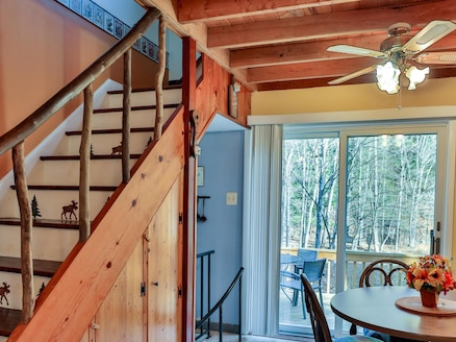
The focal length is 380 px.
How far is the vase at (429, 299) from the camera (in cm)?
212.1
